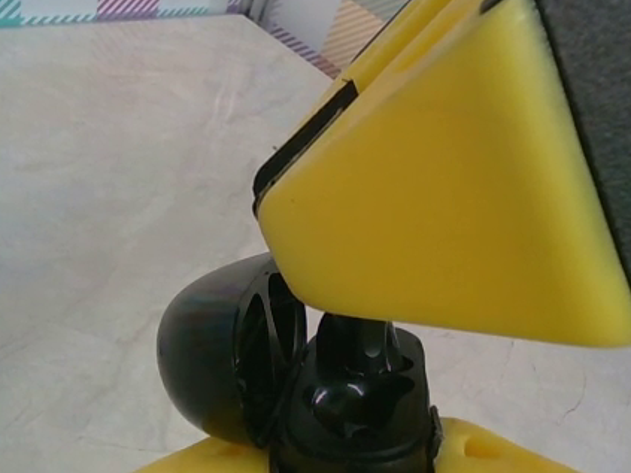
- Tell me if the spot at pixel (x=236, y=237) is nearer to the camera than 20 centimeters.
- no
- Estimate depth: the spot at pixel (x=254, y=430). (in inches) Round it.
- ~3 inches
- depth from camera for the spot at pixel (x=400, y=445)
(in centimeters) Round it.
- ~7 centimeters
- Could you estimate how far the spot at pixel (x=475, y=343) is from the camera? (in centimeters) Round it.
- ~46 centimeters
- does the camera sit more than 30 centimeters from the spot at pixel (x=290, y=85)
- yes
